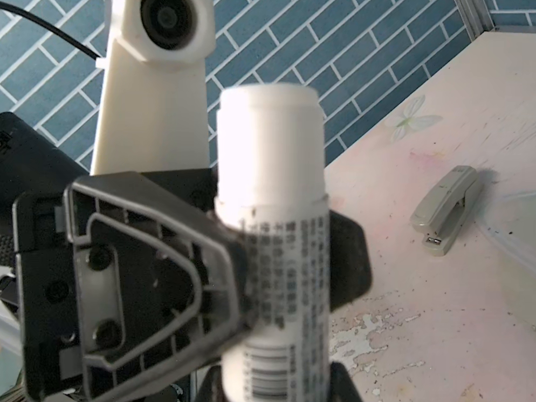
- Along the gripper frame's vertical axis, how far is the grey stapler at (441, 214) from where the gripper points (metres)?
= down: 0.129
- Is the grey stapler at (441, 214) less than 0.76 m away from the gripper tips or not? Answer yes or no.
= Yes.
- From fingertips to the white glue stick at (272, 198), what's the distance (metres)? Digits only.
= 0.055
